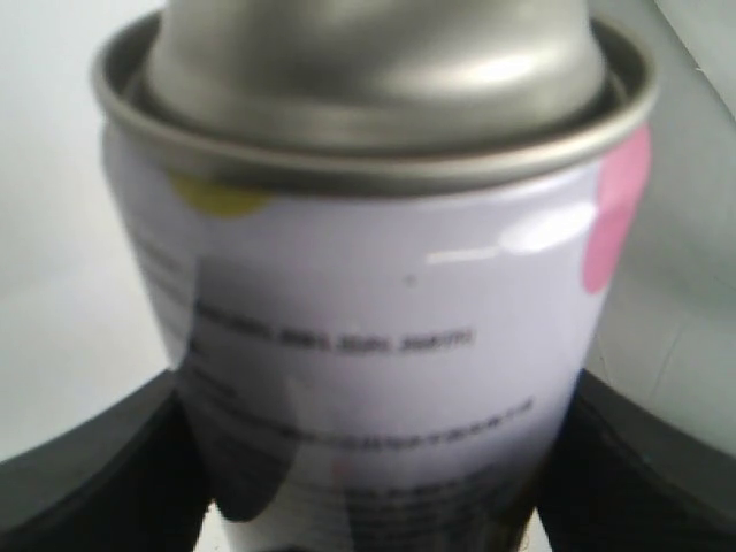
### Camera-to-pixel 722,278 range?
[a] 686 mm
[b] 376 mm
a

### For pixel 613,382 and pixel 679,225, which is farther from the camera?
[a] pixel 613,382
[b] pixel 679,225
a

### What distance separates pixel 679,225 from pixel 725,106?
[a] 103 mm
[b] 148 mm
b

### What depth does the camera see pixel 17,354 at?
[a] 28 mm
[b] 183 mm
[c] 98 mm
[d] 53 mm
b

### What distance is pixel 725,106 from the camera at?
[a] 2375 mm
[b] 1510 mm
[c] 960 mm
[d] 610 mm
d

